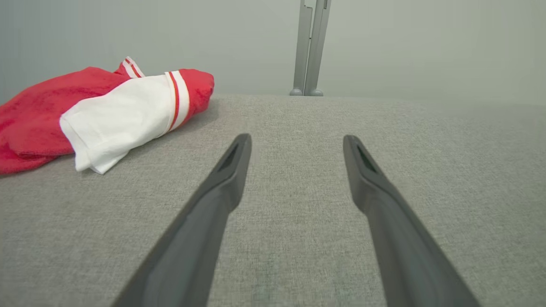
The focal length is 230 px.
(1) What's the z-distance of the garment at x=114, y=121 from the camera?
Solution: 23.4 cm
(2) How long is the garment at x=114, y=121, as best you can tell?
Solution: 15.7 cm
